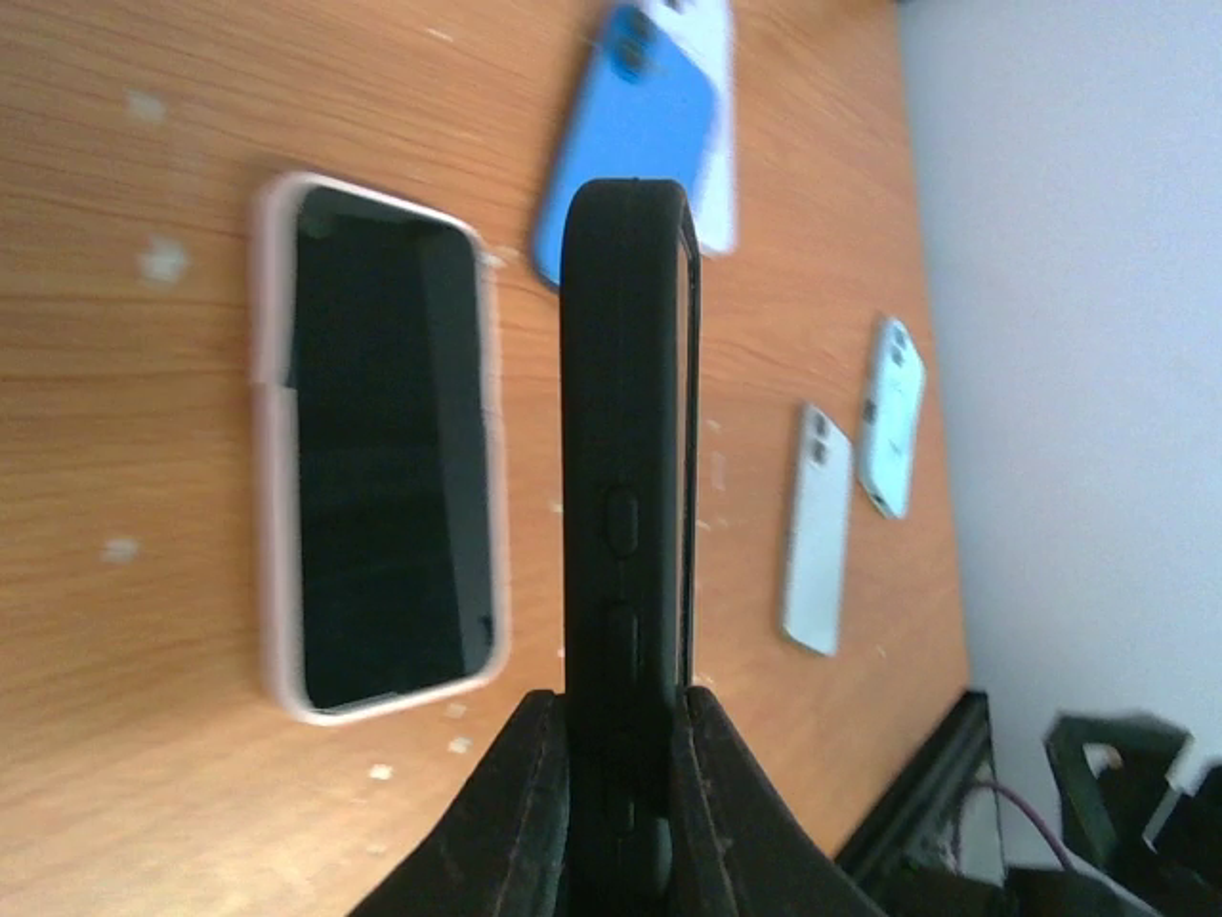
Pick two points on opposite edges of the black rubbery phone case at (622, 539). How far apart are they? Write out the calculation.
True size: about 1.2 cm
Opposite edges: (564, 538), (679, 540)
Size in pixels = sqrt((679 - 564)^2 + (540 - 538)^2) = 115 px
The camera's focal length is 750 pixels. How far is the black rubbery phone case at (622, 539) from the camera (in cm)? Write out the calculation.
Depth = focal length * true size / size in pixels = 750 * 1.2 / 115 = 7.8 cm
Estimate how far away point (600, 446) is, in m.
0.076
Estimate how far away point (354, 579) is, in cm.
20.6
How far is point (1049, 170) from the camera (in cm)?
68.3
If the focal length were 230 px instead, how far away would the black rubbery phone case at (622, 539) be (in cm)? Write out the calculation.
Depth = focal length * true size / size in pixels = 230 * 1.2 / 115 = 2.4 cm
